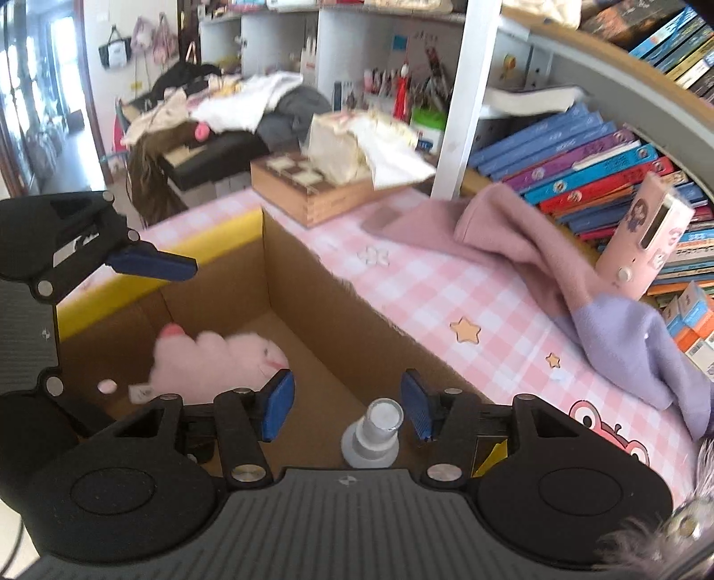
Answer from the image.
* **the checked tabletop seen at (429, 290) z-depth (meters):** 0.36
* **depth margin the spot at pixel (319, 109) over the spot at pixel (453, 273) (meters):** 0.18
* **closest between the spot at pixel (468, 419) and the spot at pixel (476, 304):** spot at pixel (468, 419)
